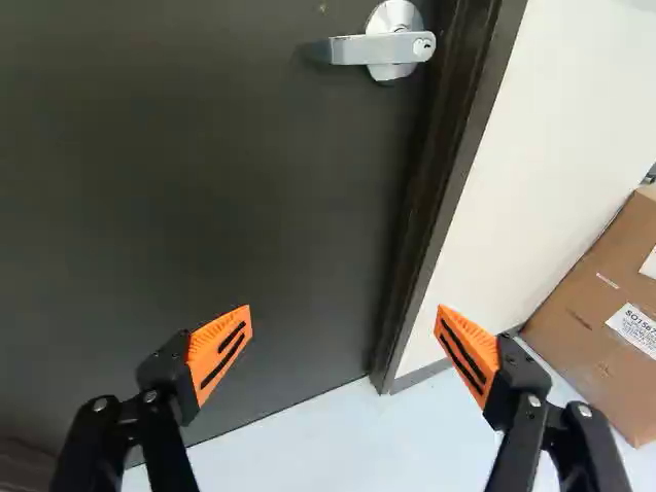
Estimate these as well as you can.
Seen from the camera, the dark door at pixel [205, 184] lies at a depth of three hundred twenty-four millimetres.
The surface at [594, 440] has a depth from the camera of seventy-nine millimetres.
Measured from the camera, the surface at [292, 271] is four hundred fifty-nine millimetres away.
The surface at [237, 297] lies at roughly four hundred forty-eight millimetres from the camera.
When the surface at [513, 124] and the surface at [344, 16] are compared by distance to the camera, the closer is the surface at [344, 16].
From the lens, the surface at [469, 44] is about two hundred eighty-one millimetres away.
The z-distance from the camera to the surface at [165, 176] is three hundred three millimetres.
